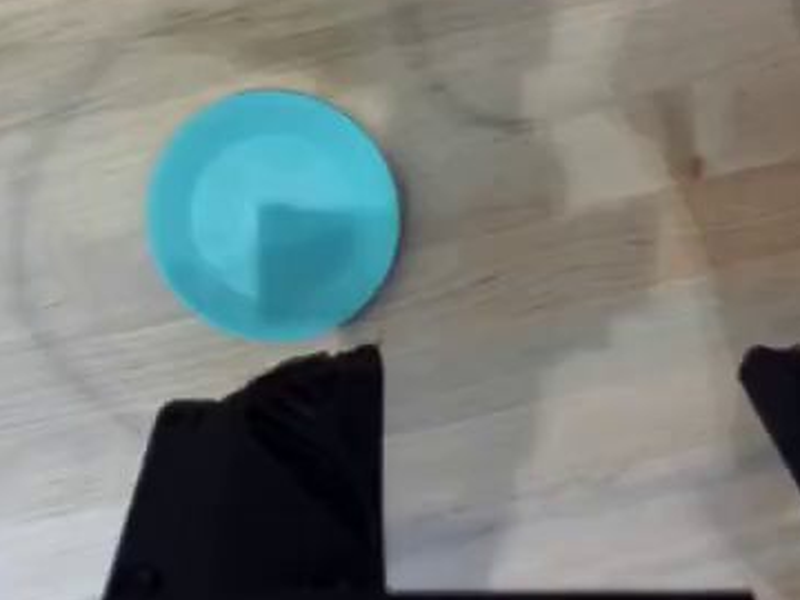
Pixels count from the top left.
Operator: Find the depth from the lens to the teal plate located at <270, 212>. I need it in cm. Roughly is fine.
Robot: approx. 37 cm
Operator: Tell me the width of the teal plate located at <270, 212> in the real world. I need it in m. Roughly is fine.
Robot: approx. 0.11 m
